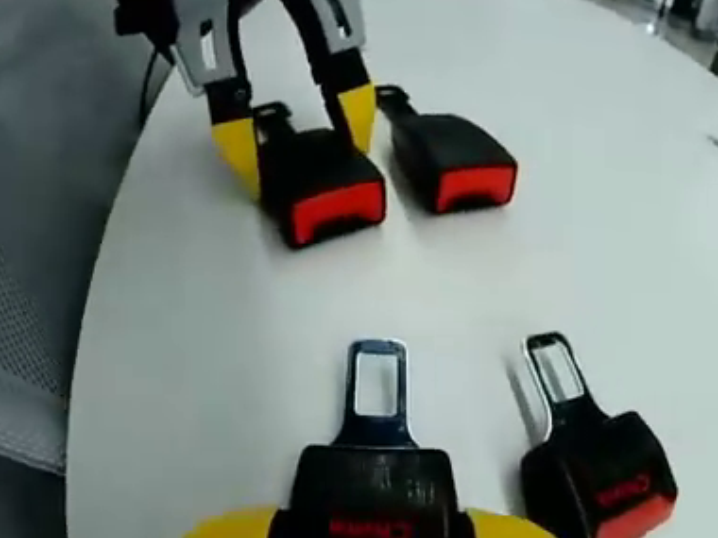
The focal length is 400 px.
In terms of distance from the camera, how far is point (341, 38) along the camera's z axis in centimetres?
19.3

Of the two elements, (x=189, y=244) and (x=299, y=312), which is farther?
(x=189, y=244)

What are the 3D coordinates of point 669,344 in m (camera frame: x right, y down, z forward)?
(0.172, 0.035, 0.170)

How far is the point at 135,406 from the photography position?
0.148 meters

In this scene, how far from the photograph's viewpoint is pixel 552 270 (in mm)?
199

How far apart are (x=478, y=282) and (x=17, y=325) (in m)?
0.242

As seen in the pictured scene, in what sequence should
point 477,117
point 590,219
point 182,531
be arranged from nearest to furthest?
1. point 182,531
2. point 590,219
3. point 477,117

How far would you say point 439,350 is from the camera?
16.8cm

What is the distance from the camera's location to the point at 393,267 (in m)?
0.197

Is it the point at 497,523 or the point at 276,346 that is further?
the point at 276,346

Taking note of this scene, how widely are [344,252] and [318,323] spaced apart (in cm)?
4.4

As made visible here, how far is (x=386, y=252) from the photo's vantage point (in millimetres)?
203

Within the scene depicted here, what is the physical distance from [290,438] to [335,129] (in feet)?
0.568

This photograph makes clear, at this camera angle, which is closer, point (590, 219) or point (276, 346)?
point (276, 346)

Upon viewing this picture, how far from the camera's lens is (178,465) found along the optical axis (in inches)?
5.23

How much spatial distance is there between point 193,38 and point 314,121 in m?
0.132

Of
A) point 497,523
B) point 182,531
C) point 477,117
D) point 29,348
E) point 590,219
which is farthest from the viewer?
point 477,117

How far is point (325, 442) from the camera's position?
0.142 metres

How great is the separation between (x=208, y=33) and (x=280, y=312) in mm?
147

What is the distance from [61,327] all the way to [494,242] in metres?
0.253

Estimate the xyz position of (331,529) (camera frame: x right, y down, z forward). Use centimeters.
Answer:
(-0.8, 7.1, 9.3)

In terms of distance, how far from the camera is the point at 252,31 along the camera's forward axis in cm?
46.6

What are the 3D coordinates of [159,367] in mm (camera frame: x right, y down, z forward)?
(-90, 42, 160)
